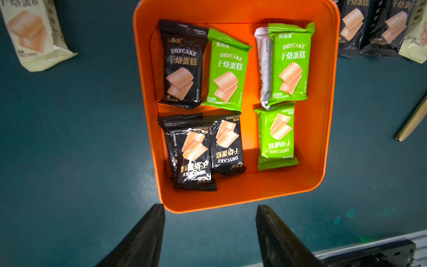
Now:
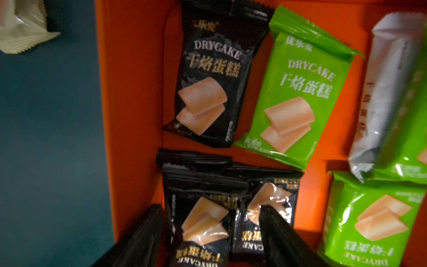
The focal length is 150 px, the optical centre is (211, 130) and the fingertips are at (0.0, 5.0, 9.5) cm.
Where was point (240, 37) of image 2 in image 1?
[194, 44]
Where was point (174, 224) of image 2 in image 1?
[175, 155]
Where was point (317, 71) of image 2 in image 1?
[234, 57]
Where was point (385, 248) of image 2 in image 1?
[286, 142]
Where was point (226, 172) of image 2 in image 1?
[199, 118]
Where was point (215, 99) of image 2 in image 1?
[187, 78]
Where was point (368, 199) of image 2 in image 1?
[272, 118]
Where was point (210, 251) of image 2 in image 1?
[199, 163]
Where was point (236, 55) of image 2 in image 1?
[194, 54]
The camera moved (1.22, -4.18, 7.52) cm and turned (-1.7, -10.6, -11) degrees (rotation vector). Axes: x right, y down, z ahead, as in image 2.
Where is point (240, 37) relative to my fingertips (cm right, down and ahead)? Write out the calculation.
Same point in image 1: (194, 44)
Lens distortion: small
With the camera's turn undone = (194, 44) rotated by (1.7, 10.6, 11) degrees = (239, 38)
Shift in x = 239 − 240 = -1 px, too small to triangulate
Estimated depth ≈ 8.5 cm
Right of the camera ≈ 1.6 cm
Down from the camera ≈ -4.9 cm
From the fingertips = (right, down, depth) − fingertips = (1.6, -4.9, 8.5) − (0.0, 5.0, 9.5) = (1.6, -9.9, -1.0) cm
Between the fingers? no
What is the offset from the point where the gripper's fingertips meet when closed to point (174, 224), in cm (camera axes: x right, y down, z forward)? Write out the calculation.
Same point in image 1: (175, 155)
Lens distortion: small
With the camera's turn undone = (175, 155) rotated by (1.7, 10.6, 11) degrees = (200, 145)
Shift in y = 145 − 224 = -79 px
Pixels from centre = 145 − 130 = 15 px
Depth = (focal length × move down − pixels from centre × move ahead) ÷ shift = (150 × (-4.18) − 15 × 7.52) ÷ (-79) = (-627 − 112.8) ÷ (-79) = -739.8 ÷ (-79) = 9.4 cm
Right of the camera ≈ -2.4 cm
Down from the camera ≈ 5.5 cm
From the fingertips = (right, down, depth) − fingertips = (-2.4, 5.5, 9.4) − (0.0, 5.0, 9.5) = (-2.4, 0.5, -0.1) cm
Between the fingers? maybe
